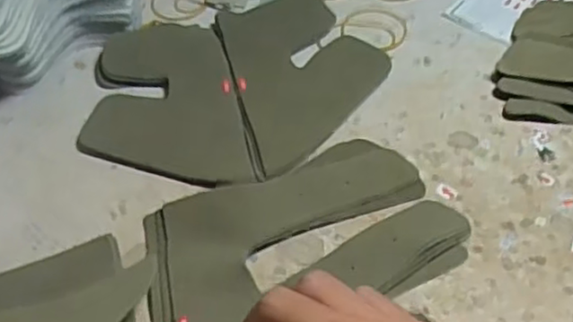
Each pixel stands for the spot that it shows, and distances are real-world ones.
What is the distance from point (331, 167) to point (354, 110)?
0.168 ft

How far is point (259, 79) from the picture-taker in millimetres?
439

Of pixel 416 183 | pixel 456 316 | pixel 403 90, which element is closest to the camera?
pixel 456 316

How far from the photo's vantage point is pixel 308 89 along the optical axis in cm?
43.6

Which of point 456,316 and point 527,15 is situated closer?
point 456,316

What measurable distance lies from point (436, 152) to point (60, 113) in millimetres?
245

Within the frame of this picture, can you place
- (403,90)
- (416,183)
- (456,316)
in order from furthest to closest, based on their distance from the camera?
(403,90) > (416,183) > (456,316)

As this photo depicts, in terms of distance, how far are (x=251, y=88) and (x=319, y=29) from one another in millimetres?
73

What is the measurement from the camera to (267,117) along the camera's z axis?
421mm

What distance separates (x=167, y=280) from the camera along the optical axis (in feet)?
1.171

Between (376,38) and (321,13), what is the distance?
0.046 m

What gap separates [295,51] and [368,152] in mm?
99

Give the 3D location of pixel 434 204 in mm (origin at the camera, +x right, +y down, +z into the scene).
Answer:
(82, 24, 378)

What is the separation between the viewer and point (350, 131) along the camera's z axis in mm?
417

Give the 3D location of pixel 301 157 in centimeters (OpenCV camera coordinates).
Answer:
(0.9, -0.2, 40.4)

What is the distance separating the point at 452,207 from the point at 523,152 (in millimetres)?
60

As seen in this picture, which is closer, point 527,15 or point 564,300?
point 564,300

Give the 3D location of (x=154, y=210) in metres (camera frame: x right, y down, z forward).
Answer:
(-0.078, 0.029, 0.392)

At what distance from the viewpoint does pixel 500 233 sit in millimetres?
369

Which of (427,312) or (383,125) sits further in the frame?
(383,125)

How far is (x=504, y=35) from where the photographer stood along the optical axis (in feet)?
1.487

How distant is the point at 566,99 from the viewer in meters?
0.407

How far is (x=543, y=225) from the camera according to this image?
0.370 meters
